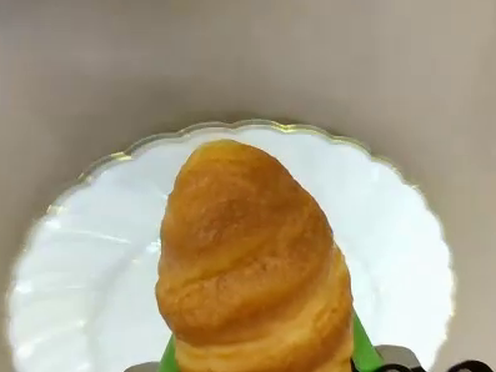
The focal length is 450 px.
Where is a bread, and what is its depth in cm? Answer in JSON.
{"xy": [254, 300], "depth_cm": 9.6}
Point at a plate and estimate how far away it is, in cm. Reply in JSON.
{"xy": [85, 322], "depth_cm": 19.5}
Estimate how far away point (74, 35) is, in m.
0.15
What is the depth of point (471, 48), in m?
0.17
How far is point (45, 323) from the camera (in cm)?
19.0
